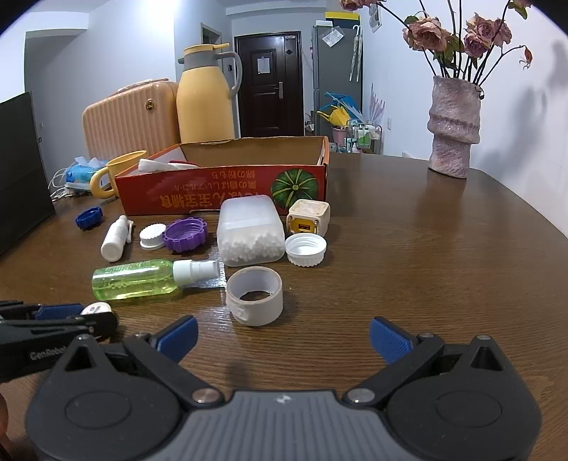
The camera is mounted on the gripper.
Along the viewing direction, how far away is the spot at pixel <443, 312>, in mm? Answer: It's 196mm away.
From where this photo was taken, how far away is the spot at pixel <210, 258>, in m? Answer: Its depth is about 0.275m.
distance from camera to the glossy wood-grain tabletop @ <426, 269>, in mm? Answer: Roughly 245mm.
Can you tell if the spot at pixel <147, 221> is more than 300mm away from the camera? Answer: yes
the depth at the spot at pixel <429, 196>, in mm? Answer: Somewhere near 410mm.
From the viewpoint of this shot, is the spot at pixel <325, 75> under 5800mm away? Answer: yes
